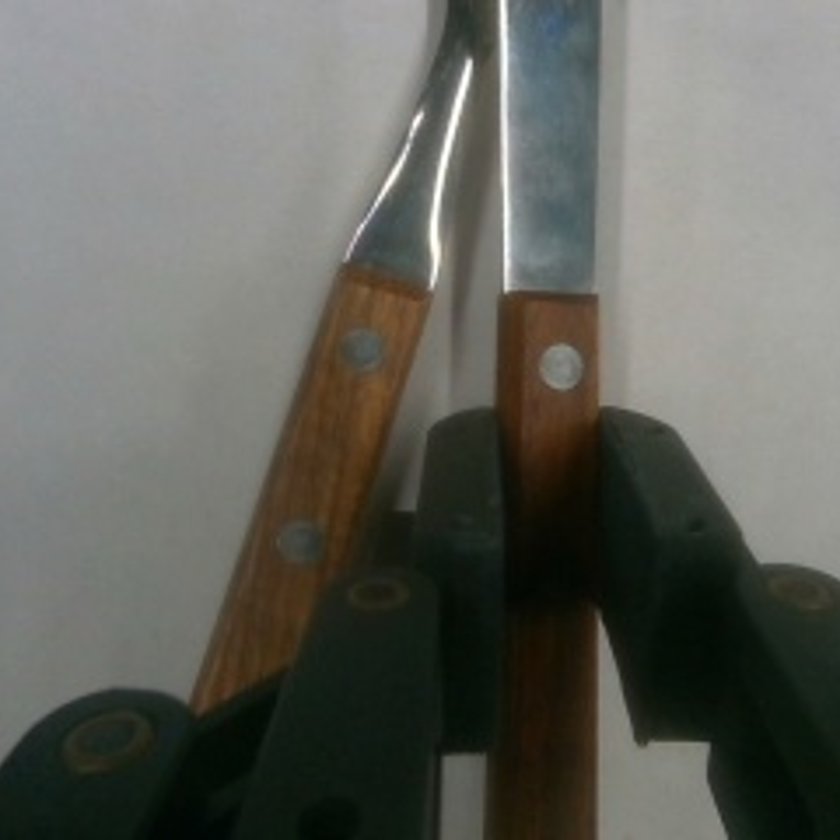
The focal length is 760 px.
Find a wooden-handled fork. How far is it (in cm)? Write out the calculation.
Pixel: (341, 404)
Endpoints: (313, 346), (403, 377)
Apparent size = √((403 − 313)² + (377 − 346)²) = 95 px
Actual size ≈ 1.3 cm
Distance = focal length × actual size / apparent size = 760 × 1.3 / 95 = 10.4 cm
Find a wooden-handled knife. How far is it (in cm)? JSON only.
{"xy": [547, 194], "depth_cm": 9.0}
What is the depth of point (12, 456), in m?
0.110
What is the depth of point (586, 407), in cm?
8.8
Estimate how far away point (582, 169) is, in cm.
9.0
